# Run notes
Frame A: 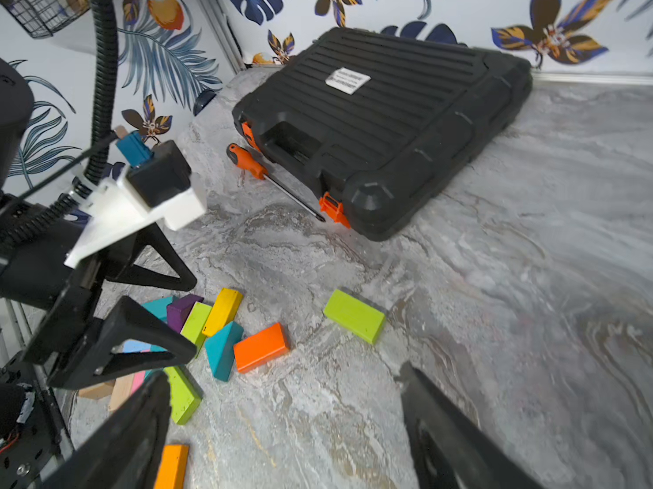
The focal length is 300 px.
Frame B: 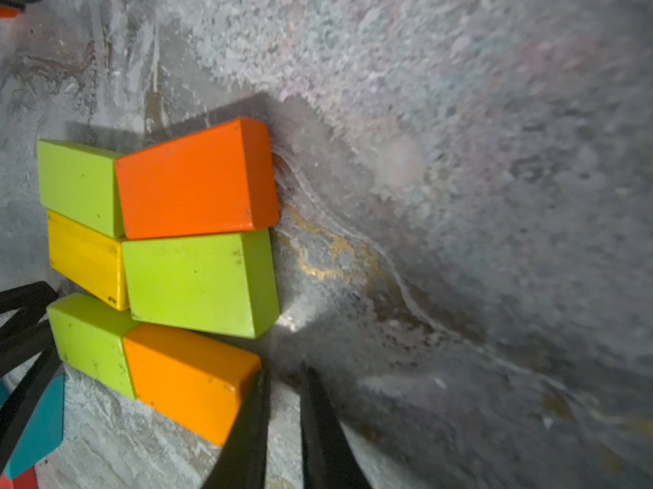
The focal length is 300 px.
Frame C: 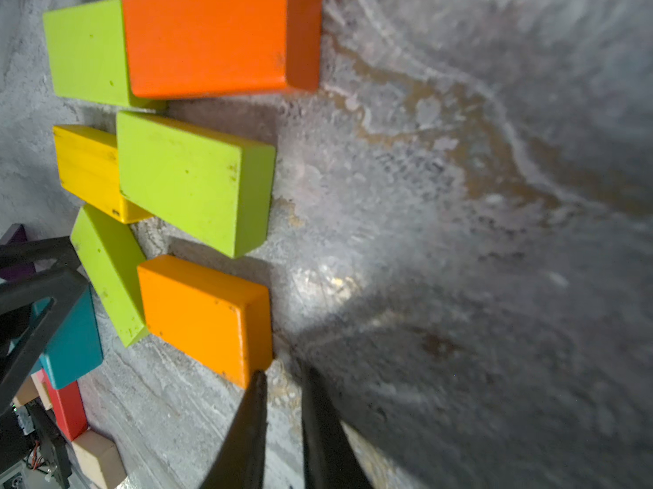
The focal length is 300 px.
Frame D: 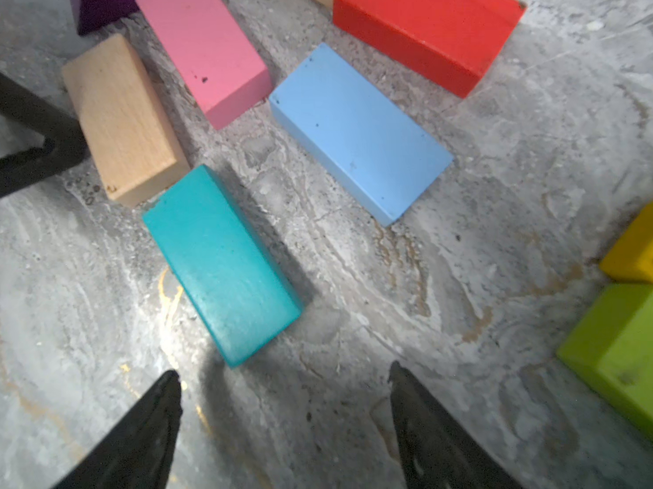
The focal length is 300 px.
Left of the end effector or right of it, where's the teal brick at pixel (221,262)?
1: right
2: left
2: left

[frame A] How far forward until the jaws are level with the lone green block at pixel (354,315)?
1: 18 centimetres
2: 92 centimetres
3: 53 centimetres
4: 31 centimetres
1: 18 centimetres

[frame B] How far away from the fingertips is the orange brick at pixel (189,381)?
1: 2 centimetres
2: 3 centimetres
2: 3 centimetres

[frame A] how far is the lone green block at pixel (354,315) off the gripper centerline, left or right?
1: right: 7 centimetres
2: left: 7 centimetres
1: right: 7 centimetres

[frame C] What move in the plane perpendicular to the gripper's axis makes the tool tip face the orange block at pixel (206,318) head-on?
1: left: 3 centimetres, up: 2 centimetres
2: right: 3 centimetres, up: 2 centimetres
1: left: 3 centimetres, up: 2 centimetres

